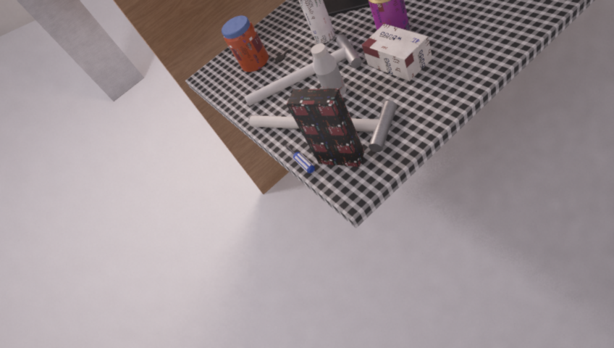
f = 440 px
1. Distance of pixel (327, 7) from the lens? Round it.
Approximately 118 cm
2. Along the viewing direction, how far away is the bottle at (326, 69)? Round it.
Approximately 90 cm
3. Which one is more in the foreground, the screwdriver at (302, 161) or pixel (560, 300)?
The screwdriver at (302, 161)
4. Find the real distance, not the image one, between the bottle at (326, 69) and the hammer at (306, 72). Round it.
Approximately 13 cm
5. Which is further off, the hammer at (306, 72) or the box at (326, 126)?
The hammer
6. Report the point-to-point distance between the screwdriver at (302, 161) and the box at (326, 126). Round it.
Approximately 13 cm
